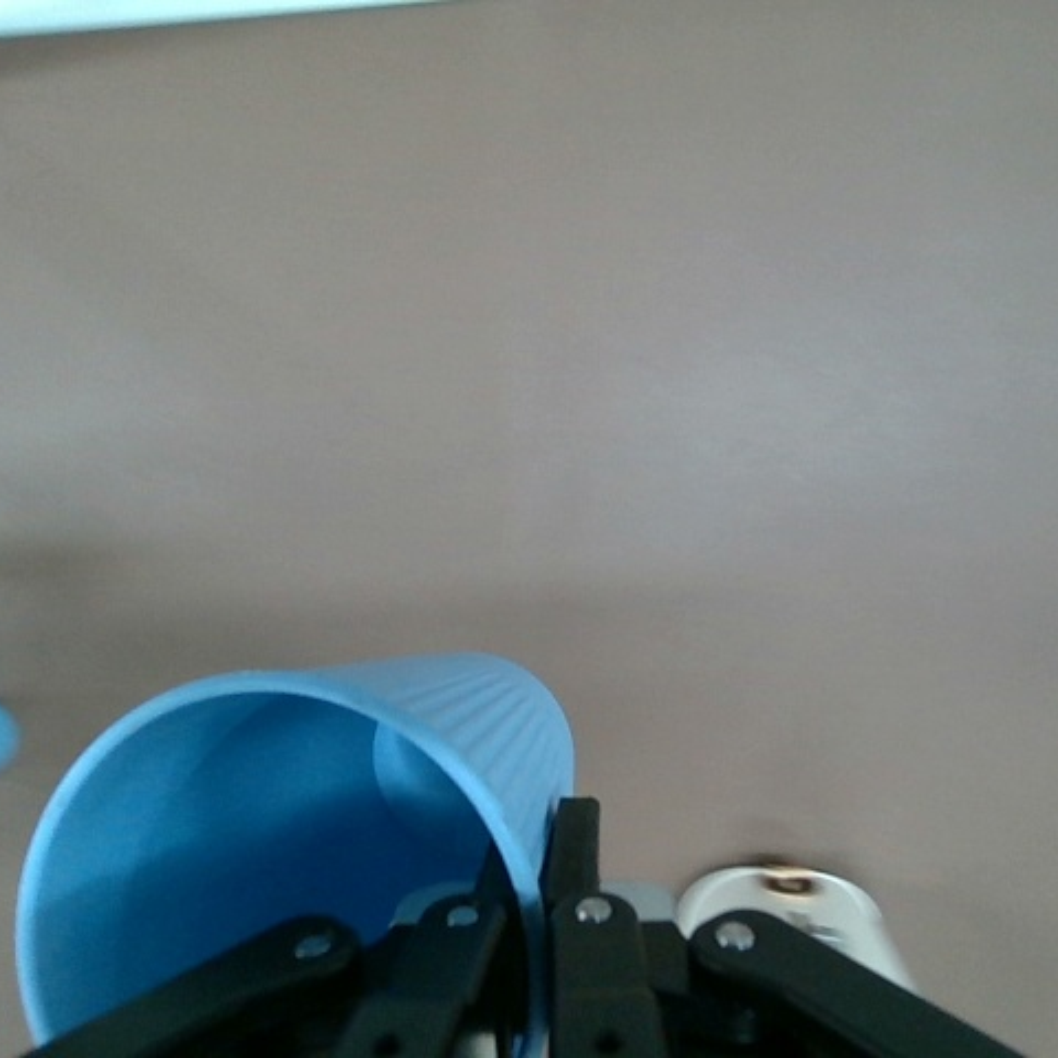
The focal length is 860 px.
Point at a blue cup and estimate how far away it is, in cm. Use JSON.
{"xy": [254, 799], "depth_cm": 18.9}
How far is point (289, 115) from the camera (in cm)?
59.1
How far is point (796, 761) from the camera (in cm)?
59.2
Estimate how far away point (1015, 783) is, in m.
0.585
